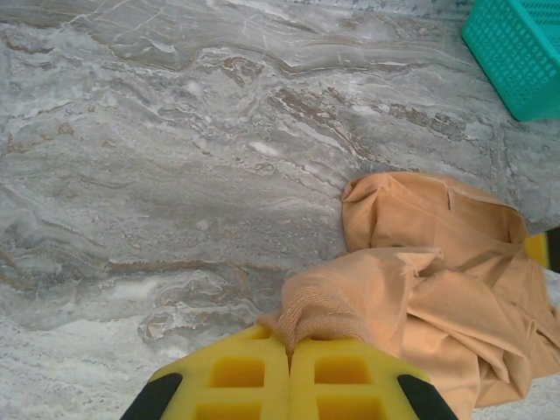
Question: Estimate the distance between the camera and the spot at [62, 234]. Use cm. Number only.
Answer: 29.5

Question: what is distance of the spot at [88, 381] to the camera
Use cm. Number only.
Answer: 25.7

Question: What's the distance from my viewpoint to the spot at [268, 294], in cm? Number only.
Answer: 31.8

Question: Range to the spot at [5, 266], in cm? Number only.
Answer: 27.5

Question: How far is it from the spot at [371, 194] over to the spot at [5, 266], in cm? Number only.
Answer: 33.8

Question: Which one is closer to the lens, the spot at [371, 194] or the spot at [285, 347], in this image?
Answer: spot at [285, 347]

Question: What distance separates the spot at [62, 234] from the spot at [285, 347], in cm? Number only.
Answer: 29.4

